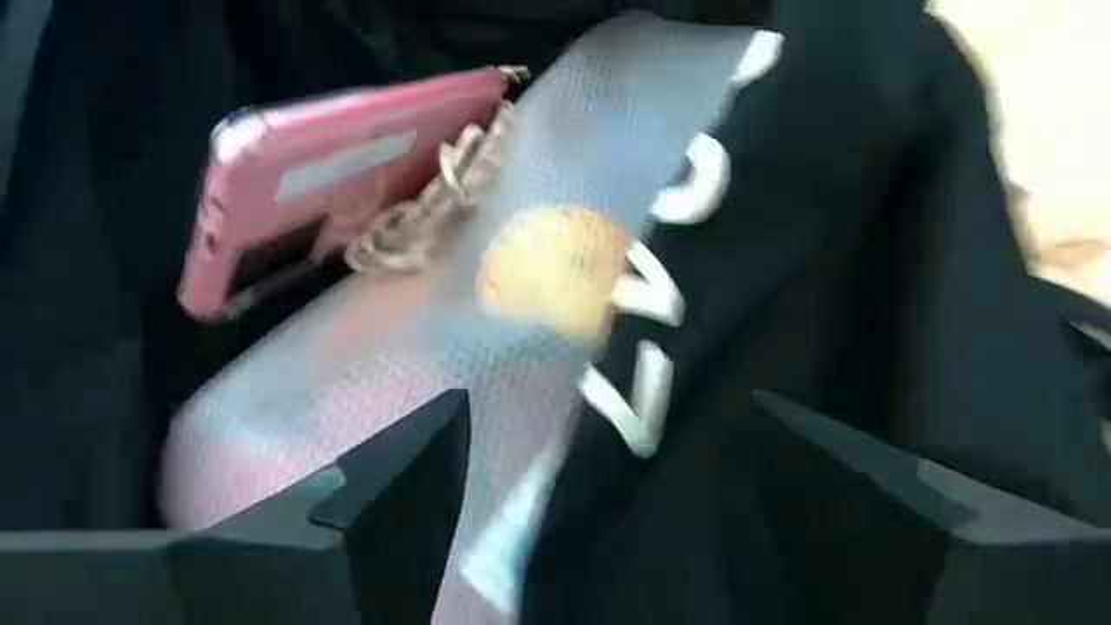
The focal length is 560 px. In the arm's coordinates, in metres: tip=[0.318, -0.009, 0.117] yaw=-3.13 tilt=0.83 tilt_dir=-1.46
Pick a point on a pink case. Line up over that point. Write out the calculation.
Pink case: at (322, 158)
Where the gripper would land: (613, 427)
Offset right in the image: about -0.086 m
Offset up in the image: about 0.091 m
Image right, in the arm's axes = (cos(yaw), sin(yaw)) = (cos(-3.13), sin(-3.13)) = (-1.000, -0.012)
Image up, in the arm's axes = (-sin(yaw), cos(yaw)) = (0.012, -1.000)
Move = offset right * image right + offset up * image up = -0.086 * (-1.000, -0.012) + 0.091 * (0.012, -1.000) = (0.087, -0.090) m
New position = tip + move = (0.318, -0.009) + (0.087, -0.090) = (0.405, -0.099) m
Distance to move = sqrt(0.087^2 + (-0.090)^2) = 0.125 m
Lined up to begin with (within 0.02 m)? 0.125 >= 0.02, so no
